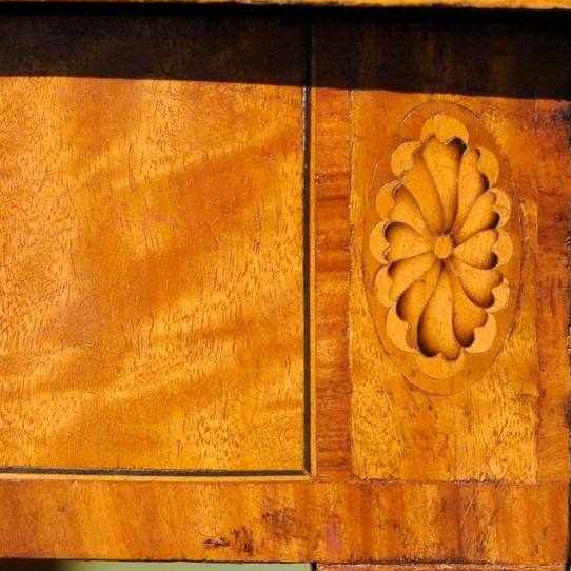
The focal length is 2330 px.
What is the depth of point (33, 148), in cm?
42.4
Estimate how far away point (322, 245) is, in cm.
42.4
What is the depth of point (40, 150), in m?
0.424
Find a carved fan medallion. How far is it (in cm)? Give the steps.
Position in the image: (444, 250)
Endpoints: (440, 390), (449, 105)
Span in pixels = sqrt((449 - 440)**2 + (390 - 105)**2) = 285 px
Real span ~ 5.2 cm
Depth = focal length * real span / span in pixels = 2330 * 5.2 / 285 = 42.5 cm
